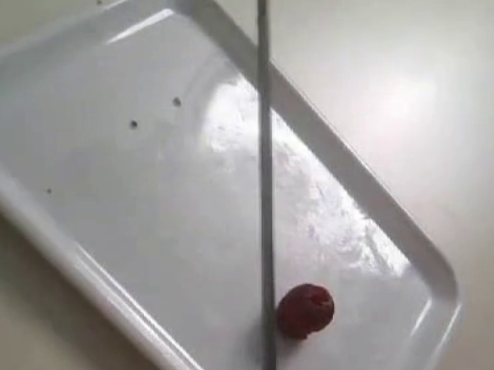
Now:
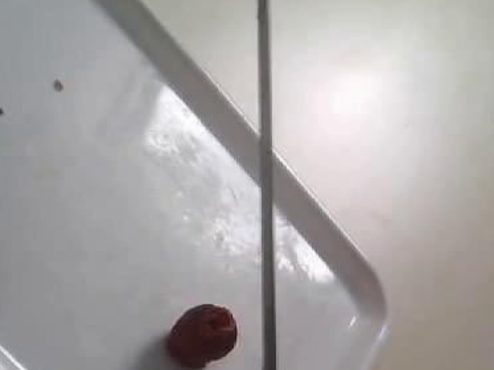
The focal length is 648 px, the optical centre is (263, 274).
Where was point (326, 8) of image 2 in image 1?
[392, 24]
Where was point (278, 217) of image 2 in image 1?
[359, 210]
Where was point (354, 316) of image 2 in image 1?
[429, 300]
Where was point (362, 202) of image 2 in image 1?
[431, 198]
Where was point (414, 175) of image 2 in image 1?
[476, 173]
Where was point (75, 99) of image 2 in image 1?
[190, 113]
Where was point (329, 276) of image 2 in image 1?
[406, 264]
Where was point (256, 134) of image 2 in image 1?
[338, 138]
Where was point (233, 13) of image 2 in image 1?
[311, 33]
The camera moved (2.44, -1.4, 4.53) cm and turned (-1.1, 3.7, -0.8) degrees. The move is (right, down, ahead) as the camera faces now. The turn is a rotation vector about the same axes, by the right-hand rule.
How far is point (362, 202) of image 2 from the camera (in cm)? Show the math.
Same point in image 1: (431, 198)
Lens distortion: small
With the camera's turn undone = (431, 198) rotated by (1.1, -3.7, 0.8) degrees = (388, 189)
Disparity in x = 388 − 362 = 26 px
Pixels from centre = 388 − 263 = 125 px
Depth = (focal length × move right − pixels from centre × move ahead) / disparity = (648 × 2.44 − 125 × 4.53) / 26 = (1581.12 − 566.25) / 26 = 1014.87 / 26 = 39.0 cm
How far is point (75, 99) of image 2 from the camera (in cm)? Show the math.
Same point in image 1: (190, 113)
Lens distortion: small
With the camera's turn undone = (190, 113) rotated by (1.1, -3.7, 0.8) degrees = (149, 97)
Disparity in x = 149 − 75 = 74 px
Pixels from centre = 149 − 263 = -114 px
Depth = (focal length × move right − pixels from centre × move ahead) / disparity = (648 × 2.44 − (-114) × 4.53) / 74 = (1581.12 − (-516.42)) / 74 = 2097.54 / 74 = 28.3 cm
